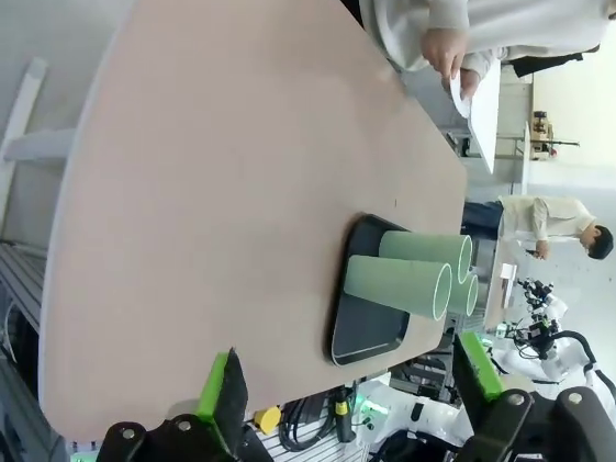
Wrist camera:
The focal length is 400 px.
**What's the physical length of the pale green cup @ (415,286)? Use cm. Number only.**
16.6

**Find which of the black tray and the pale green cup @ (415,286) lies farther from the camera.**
black tray

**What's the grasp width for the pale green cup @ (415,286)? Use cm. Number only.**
7.3

